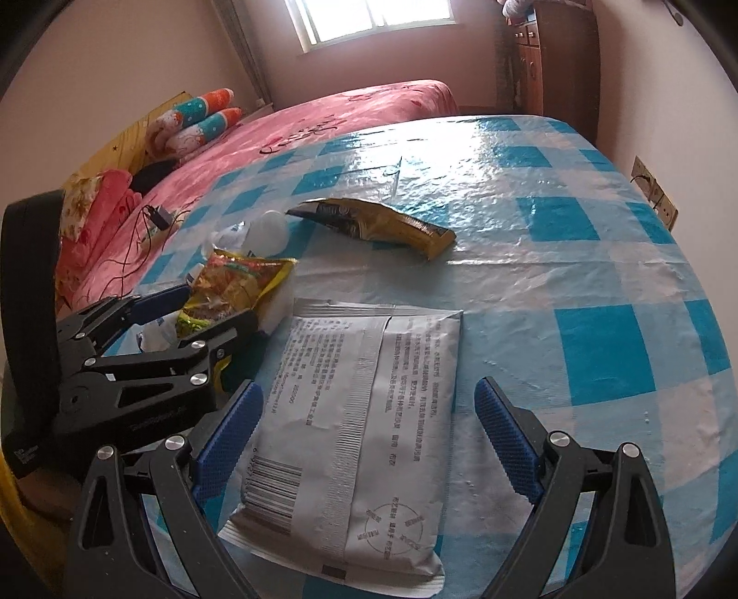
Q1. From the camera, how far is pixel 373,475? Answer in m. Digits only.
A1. 0.093

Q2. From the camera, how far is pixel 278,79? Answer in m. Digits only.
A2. 2.078

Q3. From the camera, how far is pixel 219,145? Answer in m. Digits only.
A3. 1.420

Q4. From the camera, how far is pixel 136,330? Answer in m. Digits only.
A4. 0.233

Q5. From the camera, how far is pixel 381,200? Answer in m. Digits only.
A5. 0.239

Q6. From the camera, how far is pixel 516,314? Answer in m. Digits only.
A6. 0.139

